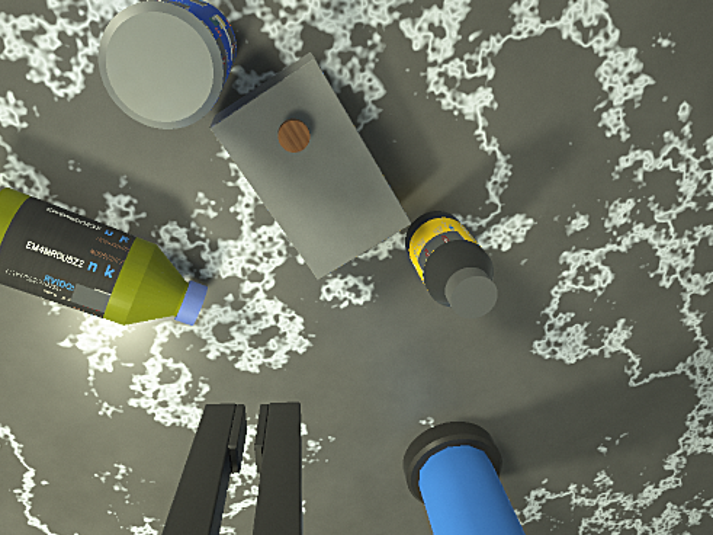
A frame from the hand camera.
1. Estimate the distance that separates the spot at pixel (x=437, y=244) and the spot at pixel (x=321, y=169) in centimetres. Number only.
9.2
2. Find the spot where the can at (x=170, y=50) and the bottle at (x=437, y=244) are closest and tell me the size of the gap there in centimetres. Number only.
16.8
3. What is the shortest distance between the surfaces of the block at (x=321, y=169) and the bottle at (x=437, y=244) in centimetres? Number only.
1.7
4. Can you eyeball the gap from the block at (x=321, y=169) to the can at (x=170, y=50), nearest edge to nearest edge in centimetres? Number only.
1.6
